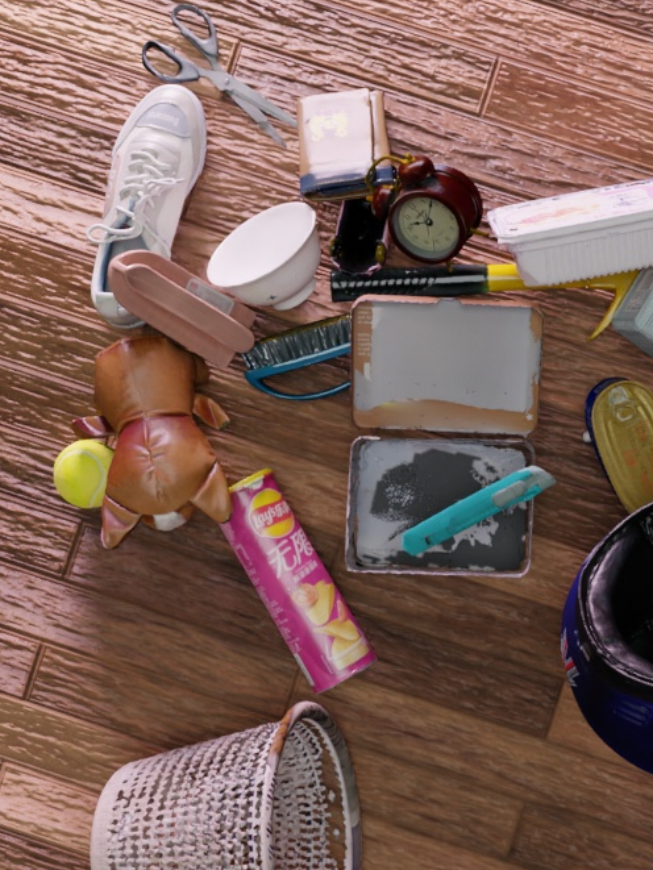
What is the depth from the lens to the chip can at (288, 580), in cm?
115.2
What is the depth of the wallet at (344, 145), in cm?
115.7
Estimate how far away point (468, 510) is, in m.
1.08
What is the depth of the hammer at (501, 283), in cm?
117.1
